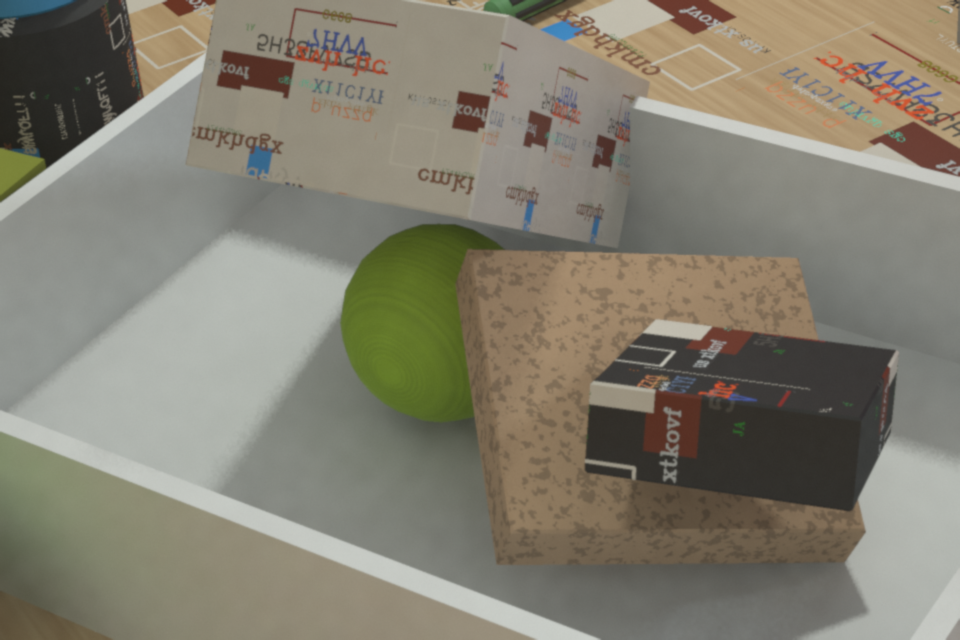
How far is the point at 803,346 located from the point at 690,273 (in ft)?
0.242

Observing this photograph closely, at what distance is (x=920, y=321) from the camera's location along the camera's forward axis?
830 mm

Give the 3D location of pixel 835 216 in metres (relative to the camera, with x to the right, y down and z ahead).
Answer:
(0.125, -0.036, 0.825)

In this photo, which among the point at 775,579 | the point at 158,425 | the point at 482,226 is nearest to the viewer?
the point at 775,579

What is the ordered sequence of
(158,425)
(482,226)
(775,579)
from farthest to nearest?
(482,226) > (158,425) > (775,579)

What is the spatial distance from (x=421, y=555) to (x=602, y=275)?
0.110 metres

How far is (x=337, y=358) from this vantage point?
0.861 meters

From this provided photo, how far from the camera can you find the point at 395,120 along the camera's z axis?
0.718m

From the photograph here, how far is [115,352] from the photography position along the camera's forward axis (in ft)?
2.871

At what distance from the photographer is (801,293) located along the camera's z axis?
0.784 metres

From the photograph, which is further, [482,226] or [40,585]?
[482,226]

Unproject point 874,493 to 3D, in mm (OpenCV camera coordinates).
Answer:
(131, 58, 777)

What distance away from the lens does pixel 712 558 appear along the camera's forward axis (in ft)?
2.418

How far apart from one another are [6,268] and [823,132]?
34.4 cm

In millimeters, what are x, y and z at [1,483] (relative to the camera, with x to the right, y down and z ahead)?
(-151, 52, 739)

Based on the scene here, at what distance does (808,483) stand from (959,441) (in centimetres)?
16.1

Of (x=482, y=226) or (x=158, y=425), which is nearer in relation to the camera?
(x=158, y=425)

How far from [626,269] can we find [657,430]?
0.122 m

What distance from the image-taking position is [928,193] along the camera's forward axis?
79.7 cm

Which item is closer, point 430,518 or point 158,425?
point 430,518

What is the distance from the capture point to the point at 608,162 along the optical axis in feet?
2.752

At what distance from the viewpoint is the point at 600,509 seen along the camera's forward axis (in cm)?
71.8

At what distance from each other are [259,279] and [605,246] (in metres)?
0.134
